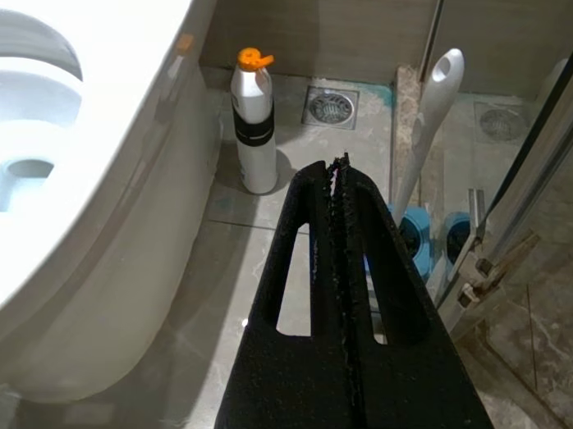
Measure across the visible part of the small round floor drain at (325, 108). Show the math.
True size ≈ 8.2 cm
Endpoints: (308, 108), (352, 108)
Apparent size = 352 - 308 = 44 px
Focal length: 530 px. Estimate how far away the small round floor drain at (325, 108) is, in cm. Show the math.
Depth = focal length × true size / apparent size = 530 × 8.2 / 44 = 98.8 cm
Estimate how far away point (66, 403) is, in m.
0.709
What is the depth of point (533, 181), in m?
0.343
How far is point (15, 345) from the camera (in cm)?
40.0
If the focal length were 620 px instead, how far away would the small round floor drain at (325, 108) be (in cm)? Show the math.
Depth = focal length × true size / apparent size = 620 × 8.2 / 44 = 115.5 cm
